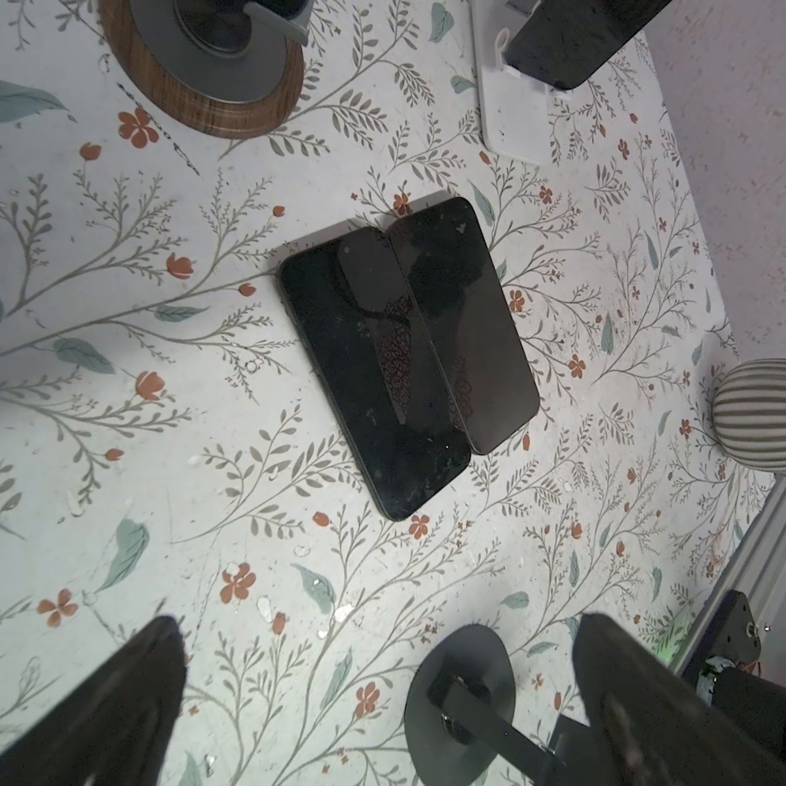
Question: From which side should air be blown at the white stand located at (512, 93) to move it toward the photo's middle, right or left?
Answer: Right

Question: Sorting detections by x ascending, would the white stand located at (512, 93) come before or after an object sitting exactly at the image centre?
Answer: After

